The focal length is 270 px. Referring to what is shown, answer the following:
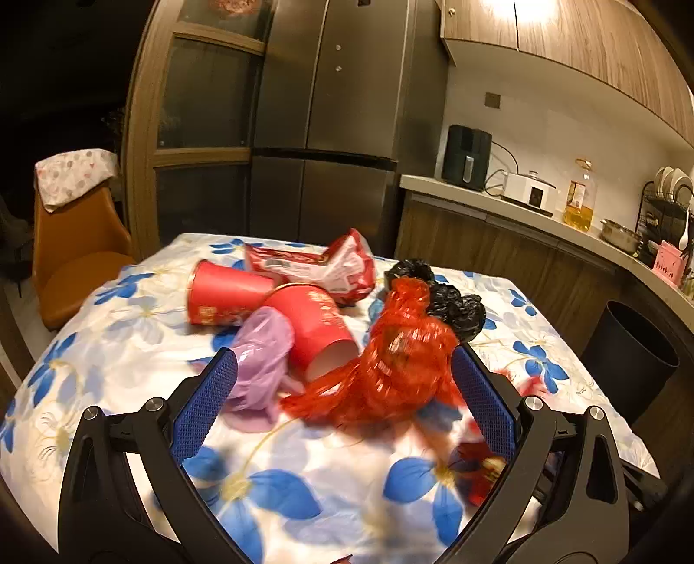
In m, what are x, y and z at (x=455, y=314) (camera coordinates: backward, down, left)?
(-0.248, 0.038, -0.112)

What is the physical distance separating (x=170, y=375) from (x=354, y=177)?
0.86 meters

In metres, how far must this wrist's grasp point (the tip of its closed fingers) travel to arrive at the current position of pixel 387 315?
0.06

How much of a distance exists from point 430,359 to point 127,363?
0.823ft

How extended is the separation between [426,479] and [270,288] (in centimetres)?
21.5

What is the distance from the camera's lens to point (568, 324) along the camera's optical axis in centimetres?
73.1

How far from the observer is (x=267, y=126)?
3.329 ft

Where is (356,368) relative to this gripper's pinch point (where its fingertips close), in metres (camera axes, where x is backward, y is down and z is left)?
(-0.031, 0.023, -0.008)

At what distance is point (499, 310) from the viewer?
1.350ft

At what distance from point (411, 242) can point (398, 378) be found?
0.90m

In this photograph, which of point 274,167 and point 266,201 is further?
point 266,201

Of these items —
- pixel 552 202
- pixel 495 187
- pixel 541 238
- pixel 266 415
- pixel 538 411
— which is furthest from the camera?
pixel 495 187

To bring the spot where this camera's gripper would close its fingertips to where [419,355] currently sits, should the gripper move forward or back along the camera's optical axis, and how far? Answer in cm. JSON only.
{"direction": "forward", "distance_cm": 2.4}

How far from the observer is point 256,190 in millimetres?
1169

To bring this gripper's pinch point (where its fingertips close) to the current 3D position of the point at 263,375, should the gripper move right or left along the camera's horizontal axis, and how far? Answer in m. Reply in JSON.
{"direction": "left", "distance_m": 0.053}

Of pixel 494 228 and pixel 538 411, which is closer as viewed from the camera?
pixel 538 411

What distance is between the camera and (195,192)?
101.7cm

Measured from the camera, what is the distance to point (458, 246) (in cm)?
90.4

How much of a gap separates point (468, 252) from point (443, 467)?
0.86m

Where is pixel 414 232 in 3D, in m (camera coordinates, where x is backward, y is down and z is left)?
(-0.978, -0.167, -0.269)

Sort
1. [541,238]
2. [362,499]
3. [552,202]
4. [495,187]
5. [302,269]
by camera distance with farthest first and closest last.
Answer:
[495,187] → [552,202] → [541,238] → [302,269] → [362,499]

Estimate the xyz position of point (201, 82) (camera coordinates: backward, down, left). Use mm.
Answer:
(-799, -852, 627)

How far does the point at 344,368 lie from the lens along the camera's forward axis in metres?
0.17

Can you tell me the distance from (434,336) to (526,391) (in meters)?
0.17

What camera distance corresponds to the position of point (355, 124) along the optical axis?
81.5 centimetres

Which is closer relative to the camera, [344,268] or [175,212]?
[344,268]

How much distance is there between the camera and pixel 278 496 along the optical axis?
0.375ft
